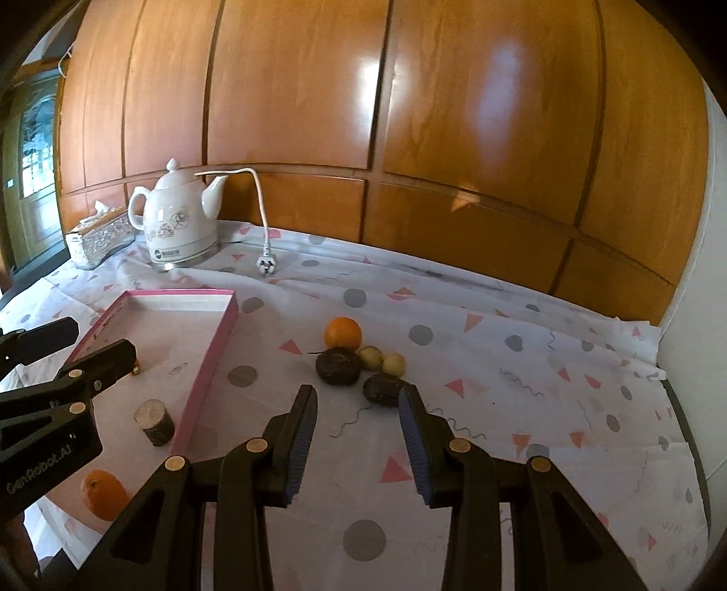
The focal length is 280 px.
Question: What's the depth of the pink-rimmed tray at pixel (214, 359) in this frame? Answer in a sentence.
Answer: From the lens, the pink-rimmed tray at pixel (214, 359) is about 0.247 meters away.

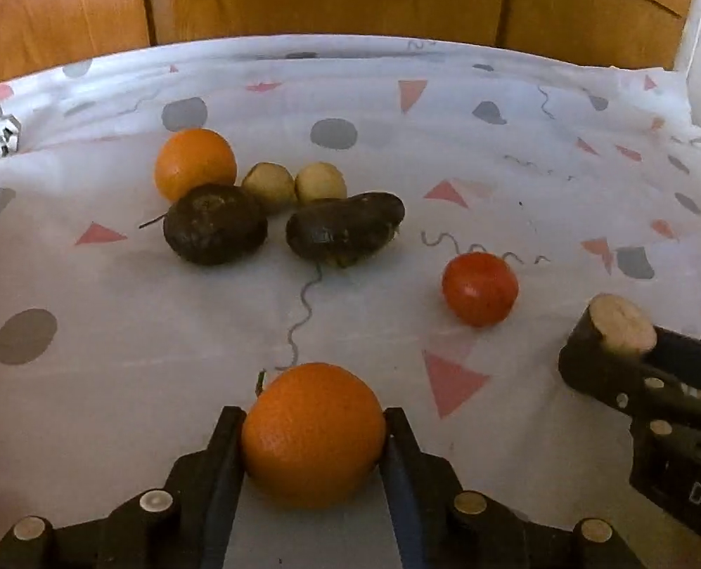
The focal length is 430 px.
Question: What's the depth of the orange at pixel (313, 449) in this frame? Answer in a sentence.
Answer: From the lens, the orange at pixel (313, 449) is about 0.093 meters away.

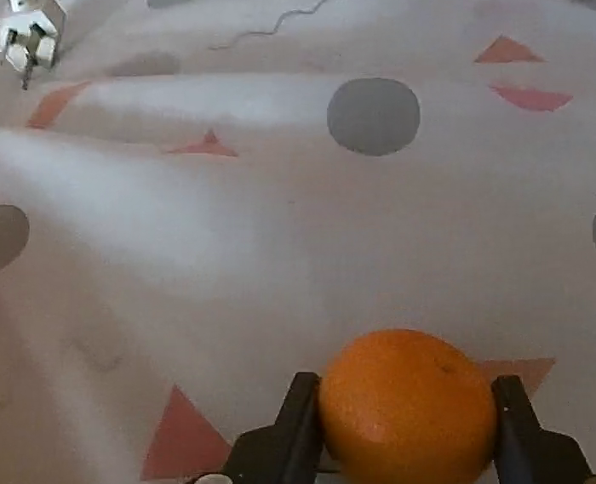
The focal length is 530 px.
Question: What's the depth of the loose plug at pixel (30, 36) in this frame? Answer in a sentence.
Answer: From the lens, the loose plug at pixel (30, 36) is about 0.196 meters away.

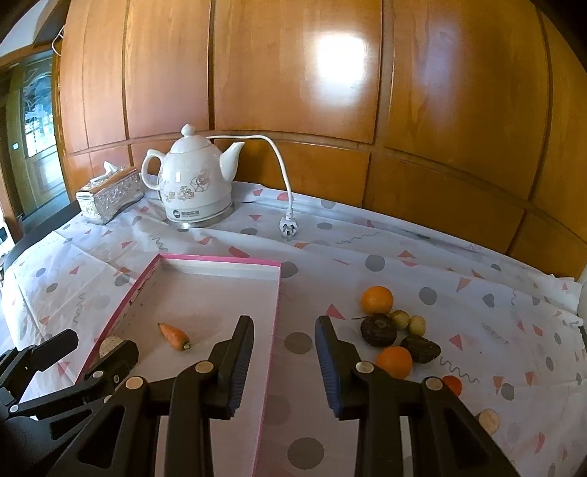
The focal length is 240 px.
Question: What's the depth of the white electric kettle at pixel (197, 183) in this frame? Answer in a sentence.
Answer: From the lens, the white electric kettle at pixel (197, 183) is about 0.390 meters away.

